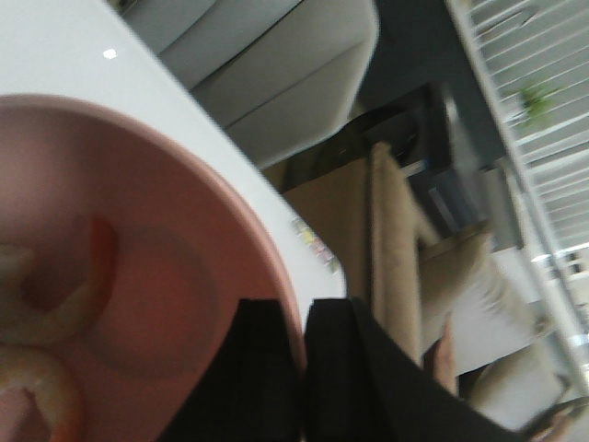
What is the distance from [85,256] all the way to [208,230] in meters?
0.046

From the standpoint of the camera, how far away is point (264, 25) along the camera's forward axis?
41.09 inches

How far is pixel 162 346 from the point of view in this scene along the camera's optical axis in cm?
15.9

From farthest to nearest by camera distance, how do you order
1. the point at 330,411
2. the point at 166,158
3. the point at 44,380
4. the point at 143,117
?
the point at 143,117, the point at 44,380, the point at 166,158, the point at 330,411

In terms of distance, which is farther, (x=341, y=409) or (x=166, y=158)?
(x=166, y=158)

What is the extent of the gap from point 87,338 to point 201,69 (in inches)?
39.86

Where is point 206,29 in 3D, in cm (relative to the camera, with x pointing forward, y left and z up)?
(100.4, 18.7, 39.7)

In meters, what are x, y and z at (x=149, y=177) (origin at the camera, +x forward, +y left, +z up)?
(0.137, 0.043, 0.010)

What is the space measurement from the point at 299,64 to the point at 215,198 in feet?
3.277

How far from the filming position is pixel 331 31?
1040 mm

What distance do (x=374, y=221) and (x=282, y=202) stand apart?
75.9 cm

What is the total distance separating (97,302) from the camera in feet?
0.525

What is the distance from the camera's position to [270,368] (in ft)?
0.270

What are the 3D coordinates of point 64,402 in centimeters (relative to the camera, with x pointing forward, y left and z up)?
(15.2, 7.5, -6.4)

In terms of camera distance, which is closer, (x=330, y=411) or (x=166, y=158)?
(x=330, y=411)

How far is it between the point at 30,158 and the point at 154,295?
0.191ft

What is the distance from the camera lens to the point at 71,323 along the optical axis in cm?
15.9

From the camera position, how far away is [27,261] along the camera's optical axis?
15.0 cm

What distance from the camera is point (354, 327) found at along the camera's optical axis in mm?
96

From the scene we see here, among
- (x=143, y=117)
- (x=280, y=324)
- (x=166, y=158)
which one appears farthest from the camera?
(x=143, y=117)

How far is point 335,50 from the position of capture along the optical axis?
41.59 inches

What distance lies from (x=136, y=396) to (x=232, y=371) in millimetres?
92

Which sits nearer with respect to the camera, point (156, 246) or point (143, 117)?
point (156, 246)
